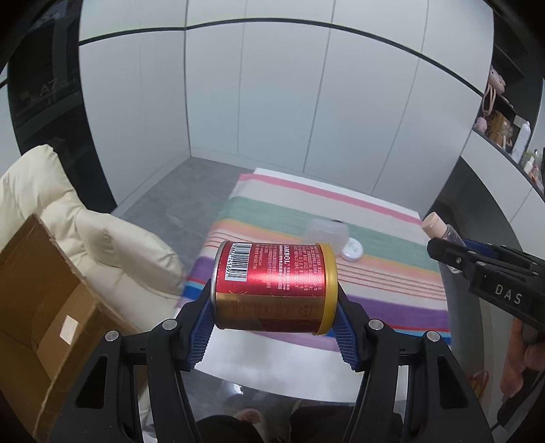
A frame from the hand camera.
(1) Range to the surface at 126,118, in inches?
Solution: 32 in.
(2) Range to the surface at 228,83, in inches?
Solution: 41 in.
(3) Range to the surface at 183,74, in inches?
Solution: 40 in.
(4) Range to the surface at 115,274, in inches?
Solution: 15 in.
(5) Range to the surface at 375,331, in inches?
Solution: 3 in.
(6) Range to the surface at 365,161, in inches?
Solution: 43 in.
